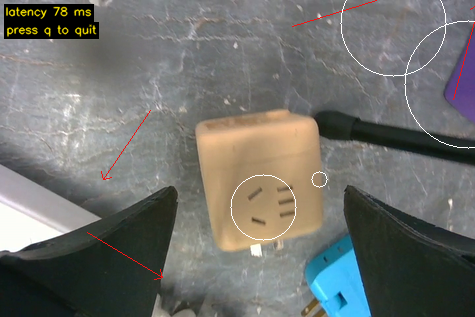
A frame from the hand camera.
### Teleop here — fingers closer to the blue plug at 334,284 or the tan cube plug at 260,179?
tan cube plug

